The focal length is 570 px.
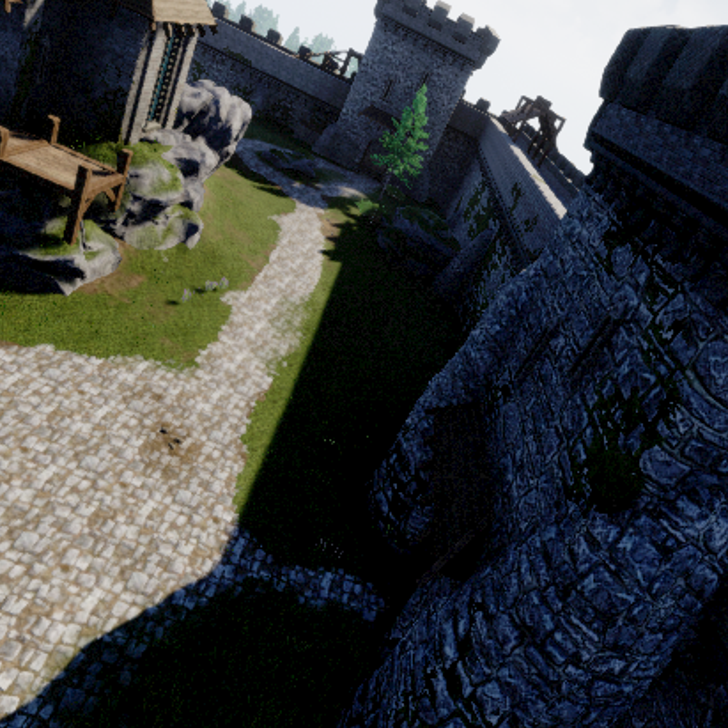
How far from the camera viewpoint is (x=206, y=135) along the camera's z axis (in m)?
32.0

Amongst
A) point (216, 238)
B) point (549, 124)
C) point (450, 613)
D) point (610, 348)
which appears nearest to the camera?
point (610, 348)

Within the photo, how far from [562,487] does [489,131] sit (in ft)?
153

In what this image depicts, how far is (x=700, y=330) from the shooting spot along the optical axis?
8471 millimetres

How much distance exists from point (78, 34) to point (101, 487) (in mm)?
18895

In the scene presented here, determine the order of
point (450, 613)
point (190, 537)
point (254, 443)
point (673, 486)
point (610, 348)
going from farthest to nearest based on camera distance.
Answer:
point (254, 443)
point (190, 537)
point (450, 613)
point (610, 348)
point (673, 486)

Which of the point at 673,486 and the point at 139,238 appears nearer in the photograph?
the point at 673,486

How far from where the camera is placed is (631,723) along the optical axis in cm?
1167

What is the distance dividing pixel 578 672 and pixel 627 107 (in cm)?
1190

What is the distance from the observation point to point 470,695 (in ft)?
36.1

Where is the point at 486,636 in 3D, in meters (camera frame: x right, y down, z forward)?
(2.31, 4.96, 10.98)

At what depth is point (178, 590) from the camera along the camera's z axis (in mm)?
15779

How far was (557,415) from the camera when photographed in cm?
1208

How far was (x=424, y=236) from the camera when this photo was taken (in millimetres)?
39952

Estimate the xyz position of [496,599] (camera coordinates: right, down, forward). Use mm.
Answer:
(2556, 4367, 11116)

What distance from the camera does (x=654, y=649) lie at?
9.60 m

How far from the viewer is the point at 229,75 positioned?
56292 millimetres

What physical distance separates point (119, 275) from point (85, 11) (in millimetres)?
10899

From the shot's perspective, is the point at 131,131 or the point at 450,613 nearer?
the point at 450,613

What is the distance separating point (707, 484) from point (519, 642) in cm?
429

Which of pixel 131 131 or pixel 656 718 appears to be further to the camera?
pixel 131 131

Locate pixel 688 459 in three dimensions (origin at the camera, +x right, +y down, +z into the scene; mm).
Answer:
(4978, 1434, 8485)

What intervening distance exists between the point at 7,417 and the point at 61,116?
49.2 ft
